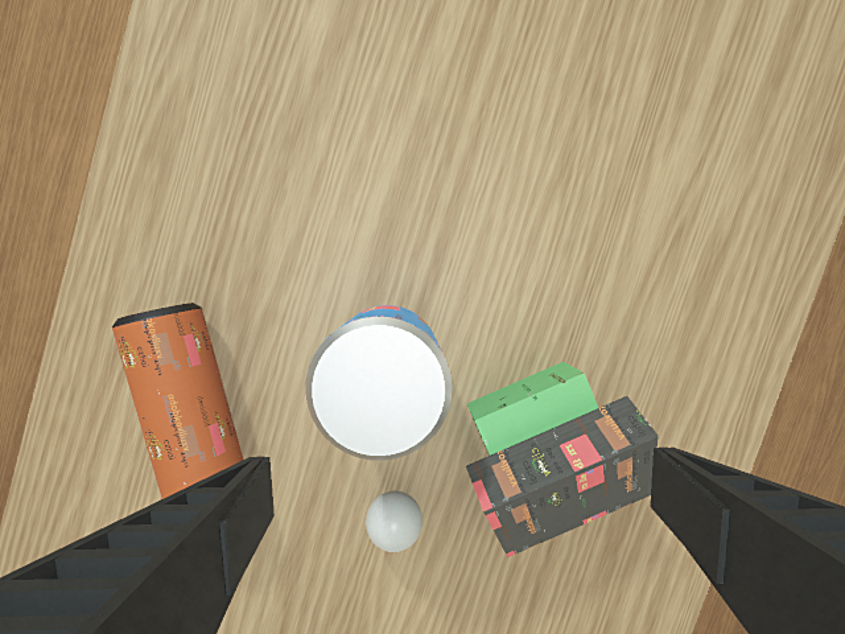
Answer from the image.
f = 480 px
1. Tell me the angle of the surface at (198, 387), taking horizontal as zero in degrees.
52
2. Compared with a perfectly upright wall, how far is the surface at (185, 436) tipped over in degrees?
71
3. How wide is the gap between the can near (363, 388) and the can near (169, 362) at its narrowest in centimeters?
7.4
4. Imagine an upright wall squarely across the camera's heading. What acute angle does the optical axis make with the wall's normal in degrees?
85
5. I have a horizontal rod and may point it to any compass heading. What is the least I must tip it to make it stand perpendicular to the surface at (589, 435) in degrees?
38
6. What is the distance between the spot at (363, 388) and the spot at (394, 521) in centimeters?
12.9
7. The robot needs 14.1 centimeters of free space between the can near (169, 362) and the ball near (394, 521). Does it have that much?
nope
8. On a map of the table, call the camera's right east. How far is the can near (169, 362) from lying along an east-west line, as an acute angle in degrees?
77
